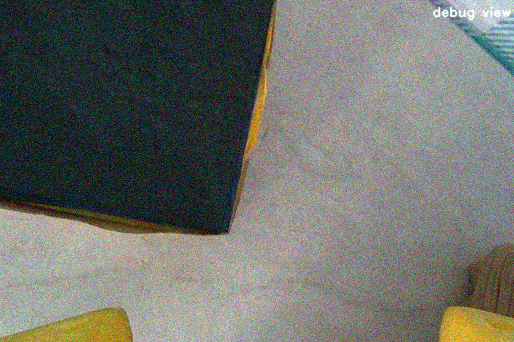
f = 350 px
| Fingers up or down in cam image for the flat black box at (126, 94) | up |
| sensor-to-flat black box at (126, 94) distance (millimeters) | 263 |
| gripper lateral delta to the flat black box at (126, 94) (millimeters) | 117 to the left |
